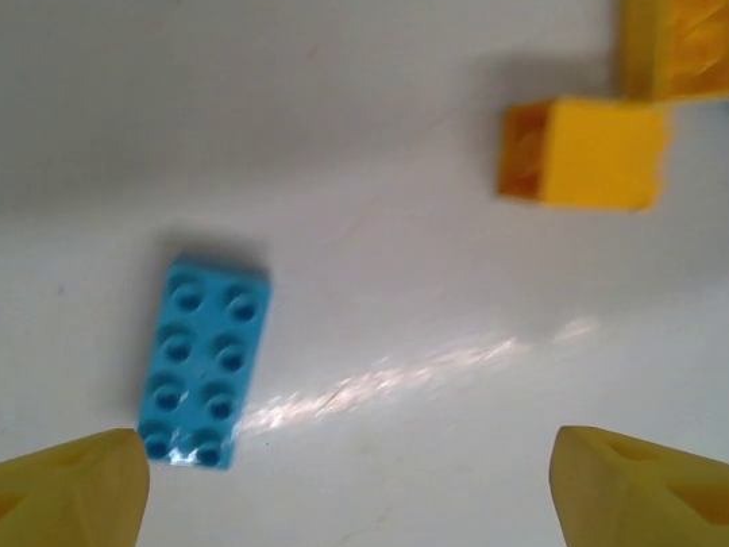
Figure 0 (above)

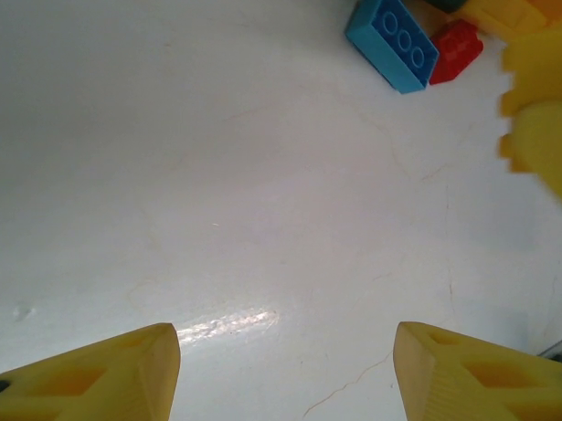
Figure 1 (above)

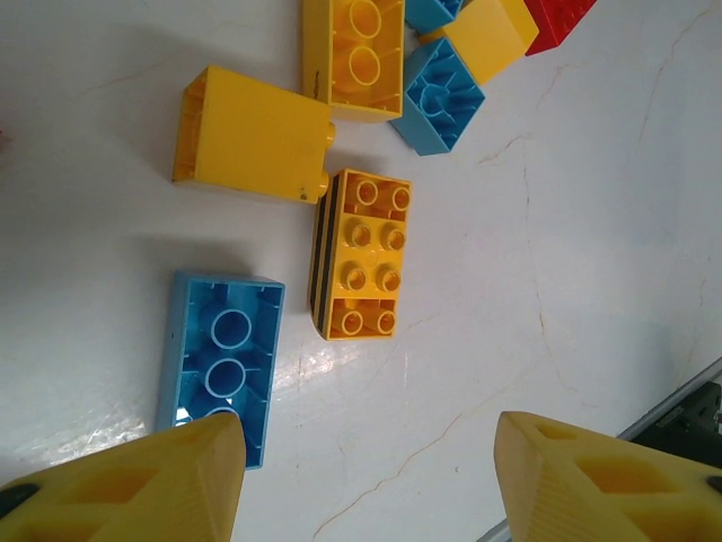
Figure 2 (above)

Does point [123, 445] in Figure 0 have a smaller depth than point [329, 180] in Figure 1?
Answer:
Yes.
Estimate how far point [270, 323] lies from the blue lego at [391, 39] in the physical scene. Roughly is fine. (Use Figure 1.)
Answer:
Roughly 0.19m.
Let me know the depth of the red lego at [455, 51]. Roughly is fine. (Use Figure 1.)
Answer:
Roughly 0.26m.
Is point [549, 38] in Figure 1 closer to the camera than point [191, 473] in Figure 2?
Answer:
No.
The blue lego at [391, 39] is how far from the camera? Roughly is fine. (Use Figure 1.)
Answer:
Roughly 0.22m.
